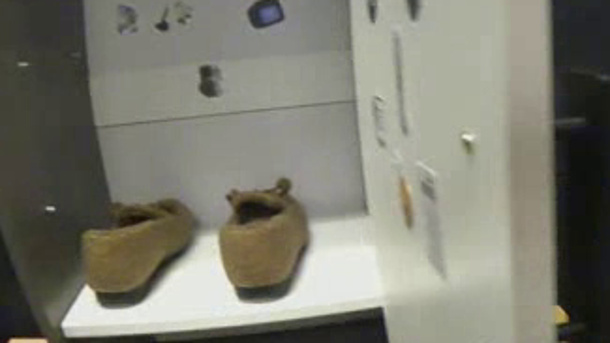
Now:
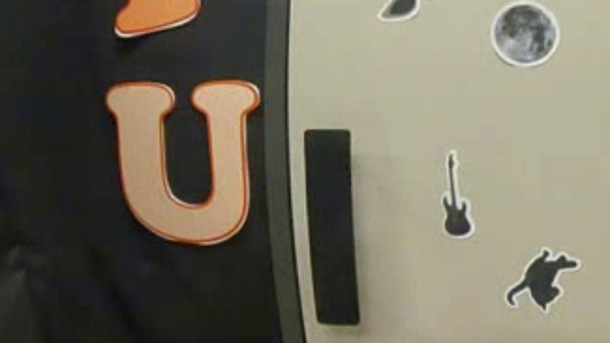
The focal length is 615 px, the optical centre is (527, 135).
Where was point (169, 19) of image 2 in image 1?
out of view
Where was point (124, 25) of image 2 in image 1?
out of view
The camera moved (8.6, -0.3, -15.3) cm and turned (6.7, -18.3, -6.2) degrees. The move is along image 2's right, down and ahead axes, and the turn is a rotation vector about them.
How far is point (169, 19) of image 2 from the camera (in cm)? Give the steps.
Match in image 1: out of view, so can't triangulate
Depth ≈ 78.1 cm
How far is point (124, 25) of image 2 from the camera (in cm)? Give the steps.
Match in image 1: out of view, so can't triangulate
Depth ≈ 77.7 cm
